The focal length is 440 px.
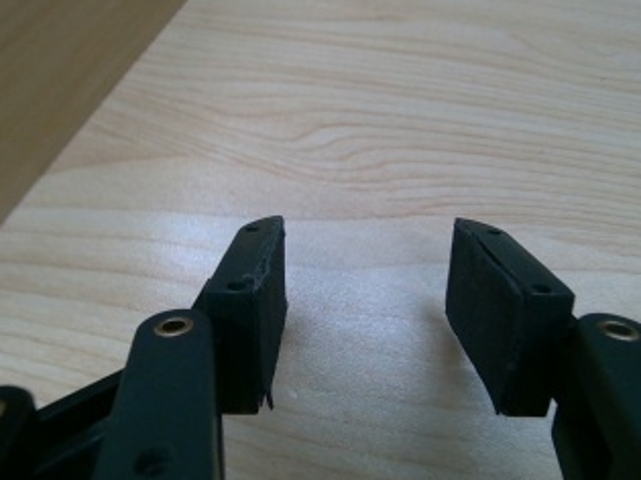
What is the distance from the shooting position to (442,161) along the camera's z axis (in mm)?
140

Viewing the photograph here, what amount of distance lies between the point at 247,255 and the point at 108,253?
0.210 ft

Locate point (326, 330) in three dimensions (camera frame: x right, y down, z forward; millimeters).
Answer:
(2, 23, 111)

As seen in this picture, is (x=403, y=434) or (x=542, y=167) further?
(x=542, y=167)

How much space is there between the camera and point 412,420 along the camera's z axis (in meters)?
0.099

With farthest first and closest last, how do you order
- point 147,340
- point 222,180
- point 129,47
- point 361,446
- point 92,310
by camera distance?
point 129,47
point 222,180
point 92,310
point 361,446
point 147,340

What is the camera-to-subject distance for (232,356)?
73mm

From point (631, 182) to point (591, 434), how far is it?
10.3 centimetres

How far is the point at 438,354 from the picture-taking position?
0.107 m

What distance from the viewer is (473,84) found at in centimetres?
15.9

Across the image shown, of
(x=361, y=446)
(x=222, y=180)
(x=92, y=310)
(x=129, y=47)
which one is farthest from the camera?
(x=129, y=47)

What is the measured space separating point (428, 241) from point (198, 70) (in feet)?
0.360

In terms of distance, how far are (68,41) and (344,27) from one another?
101mm

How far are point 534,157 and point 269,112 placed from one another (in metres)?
0.089

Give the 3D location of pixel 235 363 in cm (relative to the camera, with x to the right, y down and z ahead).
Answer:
(-1.4, 2.0, 7.4)

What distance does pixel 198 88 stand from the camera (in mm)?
163

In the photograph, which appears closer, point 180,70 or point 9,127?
point 9,127

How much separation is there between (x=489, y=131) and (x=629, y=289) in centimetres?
6.4

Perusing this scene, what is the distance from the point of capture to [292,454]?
0.316 feet

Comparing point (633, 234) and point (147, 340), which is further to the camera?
point (633, 234)

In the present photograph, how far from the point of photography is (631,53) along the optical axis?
0.166m

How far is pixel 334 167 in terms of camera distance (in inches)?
5.51

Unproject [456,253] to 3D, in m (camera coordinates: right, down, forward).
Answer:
(0.028, 0.003, 0.091)
